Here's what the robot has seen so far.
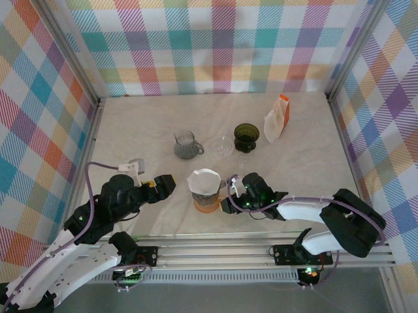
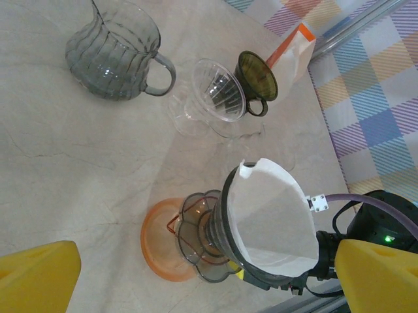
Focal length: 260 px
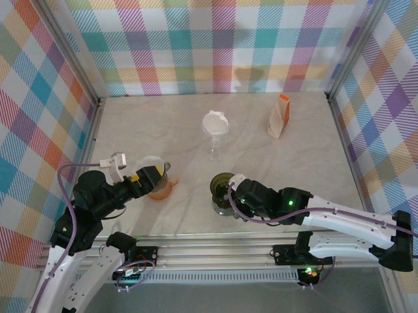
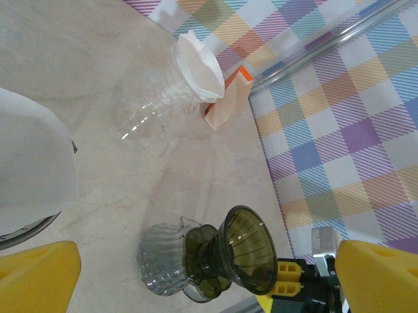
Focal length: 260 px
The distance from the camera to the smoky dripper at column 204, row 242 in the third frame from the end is 25.3 centimeters.
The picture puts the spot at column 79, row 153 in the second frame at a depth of 30.5 centimeters.
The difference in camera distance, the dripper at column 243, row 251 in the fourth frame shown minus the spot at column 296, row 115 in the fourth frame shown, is -57.7 centimeters.
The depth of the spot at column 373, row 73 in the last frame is 78.5 centimeters.
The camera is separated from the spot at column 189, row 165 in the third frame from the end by 40.3 centimeters.
